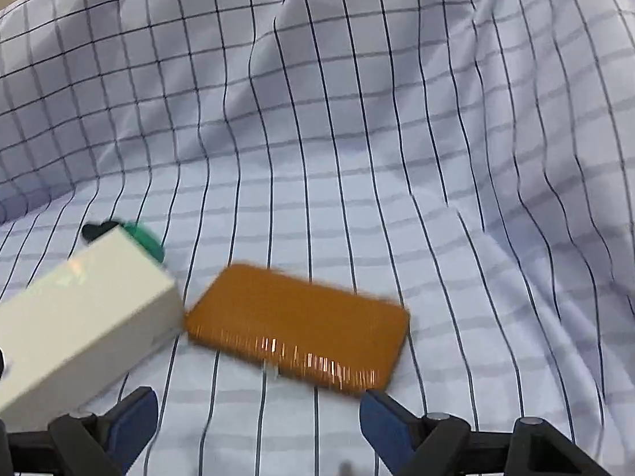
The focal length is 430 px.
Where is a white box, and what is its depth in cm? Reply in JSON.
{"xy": [72, 331], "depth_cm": 25.9}
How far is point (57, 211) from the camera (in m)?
0.438
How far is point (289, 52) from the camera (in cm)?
34.9
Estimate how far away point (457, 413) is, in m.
0.234
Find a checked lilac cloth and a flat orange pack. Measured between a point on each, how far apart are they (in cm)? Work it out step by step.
Checked lilac cloth: pixel (365, 114), depth ≈ 37.5 cm
Flat orange pack: pixel (296, 331), depth ≈ 27.9 cm
Gap across the image ≈ 20.8 cm
Depth gap = 37.5 − 27.9 = 9.6 cm
Total distance = √(gap across the image² + depth gap²) = √(20.8² + 9.6²) = 22.9 cm
